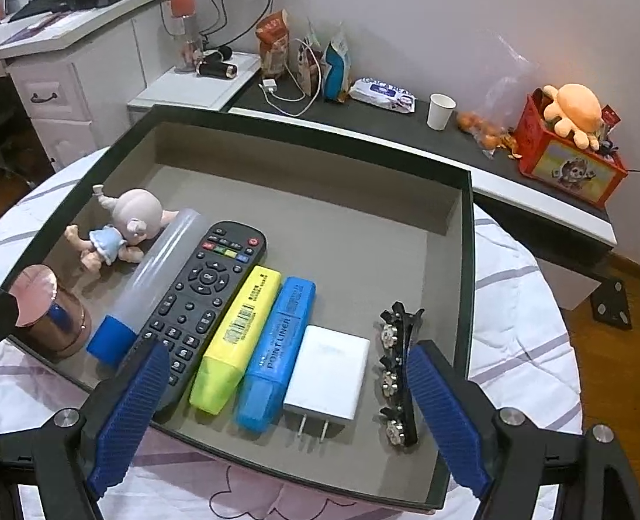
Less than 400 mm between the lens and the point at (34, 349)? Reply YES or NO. YES
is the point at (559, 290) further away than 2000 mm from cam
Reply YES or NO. NO
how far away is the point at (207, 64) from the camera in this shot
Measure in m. 0.926
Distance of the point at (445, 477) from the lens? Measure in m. 0.139
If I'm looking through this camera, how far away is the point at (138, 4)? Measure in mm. 729
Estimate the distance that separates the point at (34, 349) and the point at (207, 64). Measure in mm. 1000
